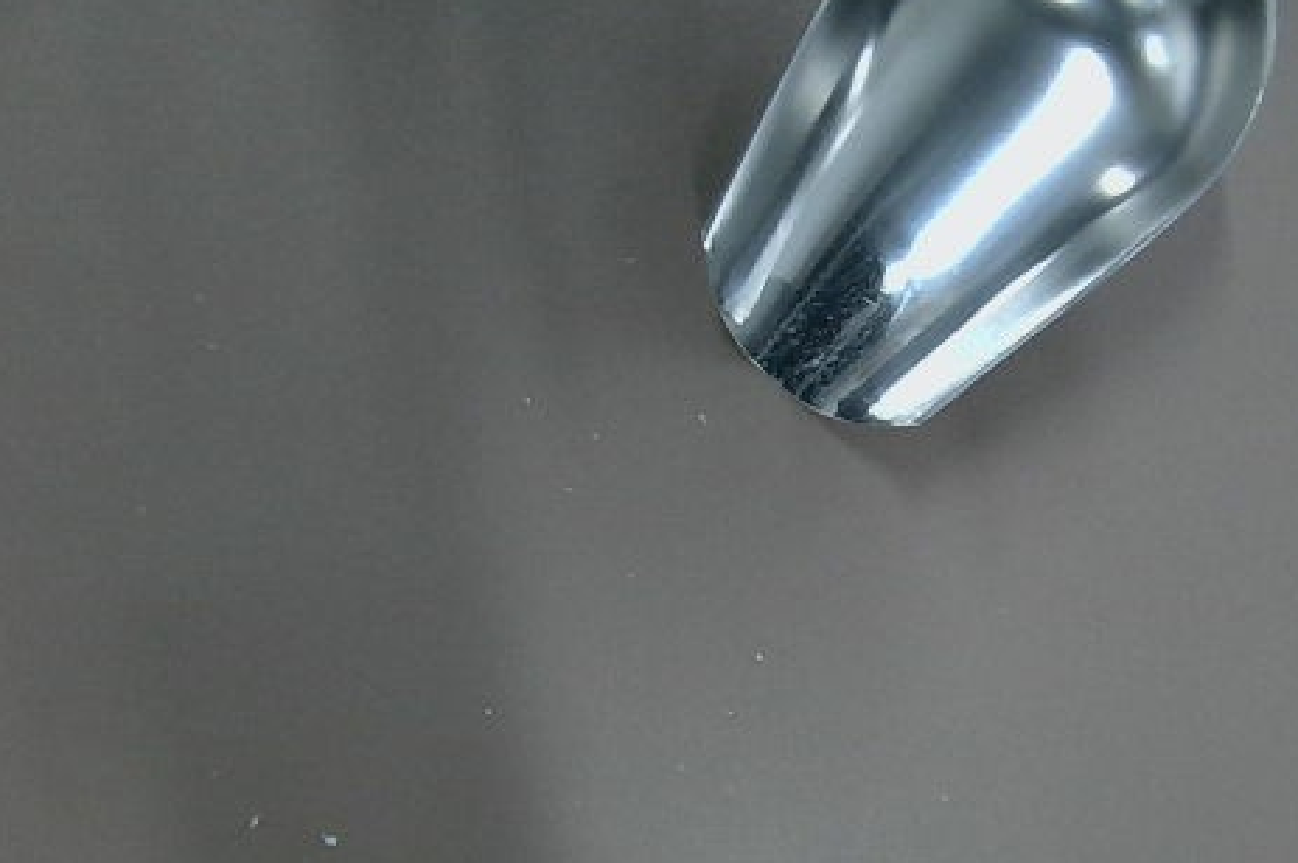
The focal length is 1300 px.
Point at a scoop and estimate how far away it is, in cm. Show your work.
Location: (996, 152)
Edge pixels: (804, 39), (1155, 236)
Span in the image = sqrt((1155 - 804)^2 + (236 - 39)^2) = 403 px
Real span ≈ 9.5 cm
Distance = focal length * real span / span in the image = 1300 * 9.5 / 403 = 30.6 cm
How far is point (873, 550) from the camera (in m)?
0.339
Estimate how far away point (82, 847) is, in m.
0.330
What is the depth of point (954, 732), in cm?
34.4
